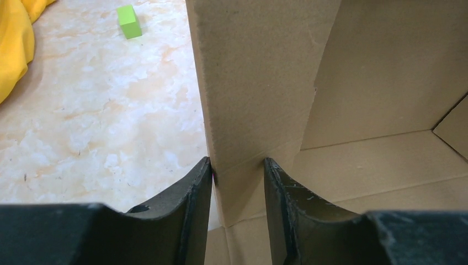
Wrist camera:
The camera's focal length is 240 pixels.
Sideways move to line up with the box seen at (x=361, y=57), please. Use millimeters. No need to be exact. right: 86 millimetres
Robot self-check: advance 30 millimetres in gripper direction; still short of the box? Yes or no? yes
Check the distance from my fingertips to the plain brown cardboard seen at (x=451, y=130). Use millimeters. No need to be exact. 241 millimetres
